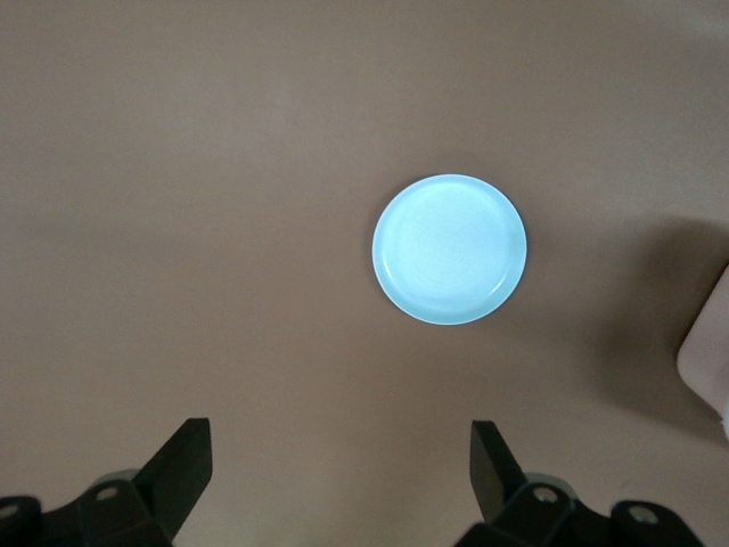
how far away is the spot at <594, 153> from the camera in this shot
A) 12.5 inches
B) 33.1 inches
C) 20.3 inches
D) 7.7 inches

C

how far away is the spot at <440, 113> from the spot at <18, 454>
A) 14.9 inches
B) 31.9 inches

B

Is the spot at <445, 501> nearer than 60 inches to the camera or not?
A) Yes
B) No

A

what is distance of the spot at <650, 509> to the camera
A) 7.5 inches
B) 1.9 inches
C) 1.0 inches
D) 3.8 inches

D

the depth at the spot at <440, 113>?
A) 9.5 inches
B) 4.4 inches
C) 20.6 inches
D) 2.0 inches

C

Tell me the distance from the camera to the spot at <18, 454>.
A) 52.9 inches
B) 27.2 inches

B

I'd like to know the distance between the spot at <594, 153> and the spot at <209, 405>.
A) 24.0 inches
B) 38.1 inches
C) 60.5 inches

A

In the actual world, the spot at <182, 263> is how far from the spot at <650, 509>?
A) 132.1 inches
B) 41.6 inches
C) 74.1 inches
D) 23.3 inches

D

